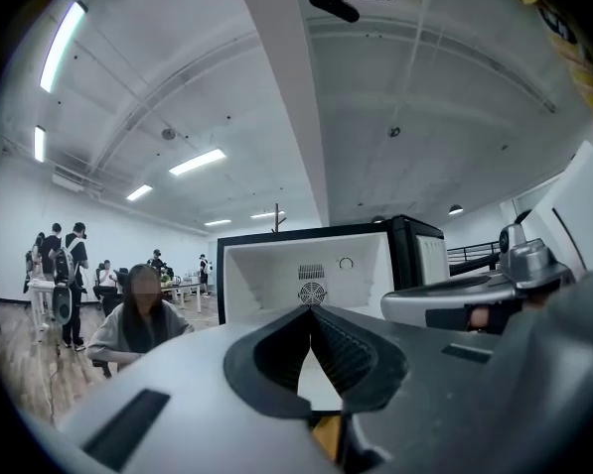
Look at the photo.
- Let me know the depth of point <399, 151>. A rough figure will do.
- 9 feet
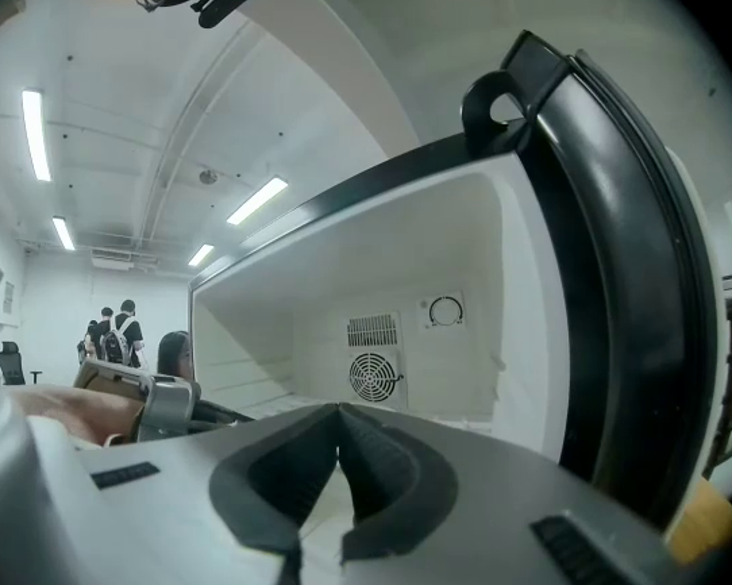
- Let me know the depth of point <227, 215>. A rough figure will do.
- 11 feet
